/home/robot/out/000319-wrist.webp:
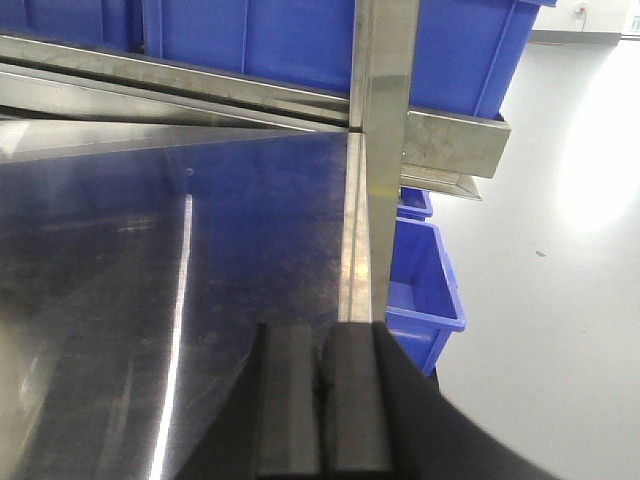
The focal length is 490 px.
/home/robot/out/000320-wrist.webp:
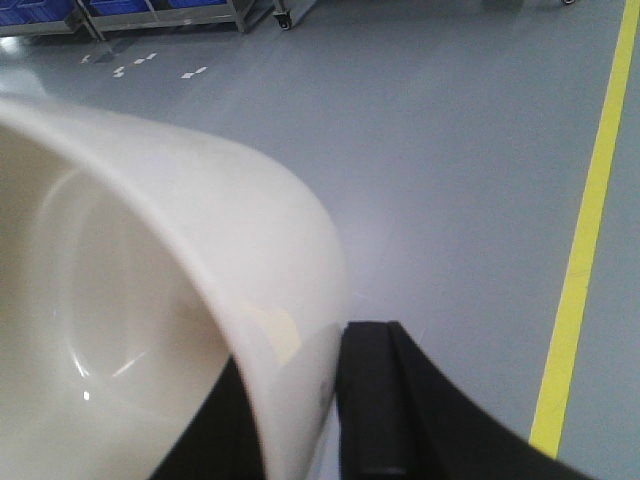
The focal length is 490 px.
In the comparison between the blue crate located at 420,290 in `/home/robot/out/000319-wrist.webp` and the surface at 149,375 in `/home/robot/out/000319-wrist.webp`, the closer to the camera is the surface at 149,375 in `/home/robot/out/000319-wrist.webp`.
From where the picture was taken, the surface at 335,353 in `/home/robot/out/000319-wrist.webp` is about 4.0 inches away.
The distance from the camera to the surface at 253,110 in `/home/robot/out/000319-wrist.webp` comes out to 23.0 inches.
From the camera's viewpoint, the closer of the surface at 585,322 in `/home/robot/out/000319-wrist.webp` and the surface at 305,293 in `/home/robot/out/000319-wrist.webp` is the surface at 305,293 in `/home/robot/out/000319-wrist.webp`.
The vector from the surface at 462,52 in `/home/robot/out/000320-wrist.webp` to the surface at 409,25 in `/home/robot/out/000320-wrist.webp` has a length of 15.4 inches.
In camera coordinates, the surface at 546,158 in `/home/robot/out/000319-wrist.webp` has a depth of 98.4 inches.
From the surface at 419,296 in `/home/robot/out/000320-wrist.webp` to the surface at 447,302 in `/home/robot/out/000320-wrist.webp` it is 2.9 inches.
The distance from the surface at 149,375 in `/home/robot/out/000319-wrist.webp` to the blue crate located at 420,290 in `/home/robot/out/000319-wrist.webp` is 45.9 inches.
